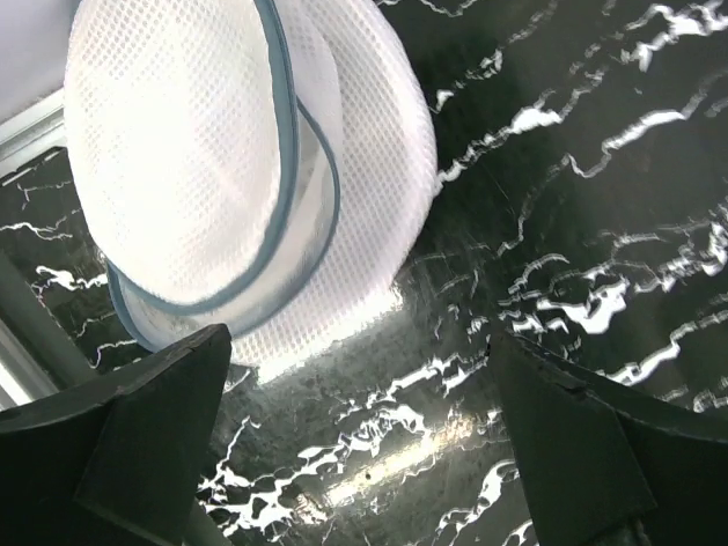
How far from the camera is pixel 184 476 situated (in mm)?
115

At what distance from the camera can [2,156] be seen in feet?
0.812

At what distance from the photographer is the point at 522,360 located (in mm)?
118

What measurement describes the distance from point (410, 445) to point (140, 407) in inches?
9.18

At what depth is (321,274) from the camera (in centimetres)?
23.7

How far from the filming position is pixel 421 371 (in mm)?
284

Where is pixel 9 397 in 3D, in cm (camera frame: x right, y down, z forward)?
(-21.6, 7.6, 27.3)

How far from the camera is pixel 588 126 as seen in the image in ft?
0.845

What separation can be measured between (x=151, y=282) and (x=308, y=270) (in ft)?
0.260

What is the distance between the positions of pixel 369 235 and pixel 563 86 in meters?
0.141

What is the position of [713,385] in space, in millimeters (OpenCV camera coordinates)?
(236, 76, 299)

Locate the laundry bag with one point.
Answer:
(226, 169)

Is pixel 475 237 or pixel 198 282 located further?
pixel 475 237

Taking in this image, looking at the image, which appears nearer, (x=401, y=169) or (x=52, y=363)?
(x=401, y=169)

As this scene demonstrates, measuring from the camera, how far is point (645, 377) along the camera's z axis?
0.966 ft

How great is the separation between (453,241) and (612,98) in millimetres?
121

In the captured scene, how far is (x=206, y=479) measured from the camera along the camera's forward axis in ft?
0.960

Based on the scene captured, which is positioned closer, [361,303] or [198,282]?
[198,282]
